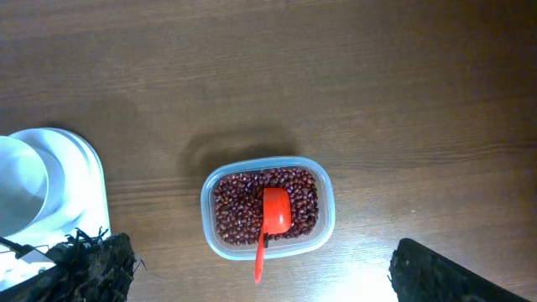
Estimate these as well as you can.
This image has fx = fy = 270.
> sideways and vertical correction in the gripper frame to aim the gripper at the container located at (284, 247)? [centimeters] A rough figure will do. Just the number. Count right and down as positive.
[+2, +18]
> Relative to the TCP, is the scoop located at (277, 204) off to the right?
Yes.
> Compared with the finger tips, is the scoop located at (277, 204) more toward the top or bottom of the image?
Top.
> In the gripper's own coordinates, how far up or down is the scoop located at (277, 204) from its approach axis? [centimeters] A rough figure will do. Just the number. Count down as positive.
+13
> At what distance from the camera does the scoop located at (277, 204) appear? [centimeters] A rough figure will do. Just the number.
33
